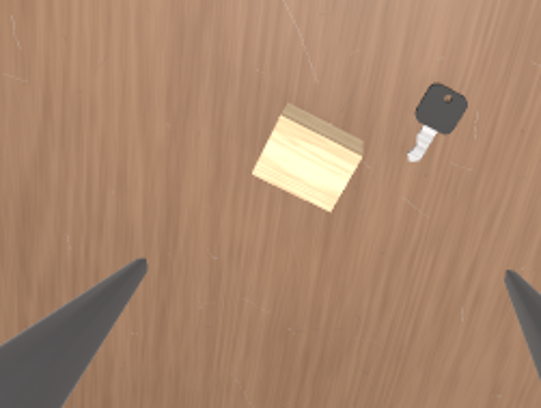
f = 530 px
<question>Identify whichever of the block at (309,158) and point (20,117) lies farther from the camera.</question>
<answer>point (20,117)</answer>
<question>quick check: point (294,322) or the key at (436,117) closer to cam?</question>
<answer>key at (436,117)</answer>
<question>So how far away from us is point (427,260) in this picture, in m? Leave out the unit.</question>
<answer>0.285</answer>
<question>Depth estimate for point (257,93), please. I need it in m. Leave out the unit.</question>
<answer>0.261</answer>
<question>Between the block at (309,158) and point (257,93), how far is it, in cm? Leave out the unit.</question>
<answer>4.3</answer>
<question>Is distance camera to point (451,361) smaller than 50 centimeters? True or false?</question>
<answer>True.</answer>
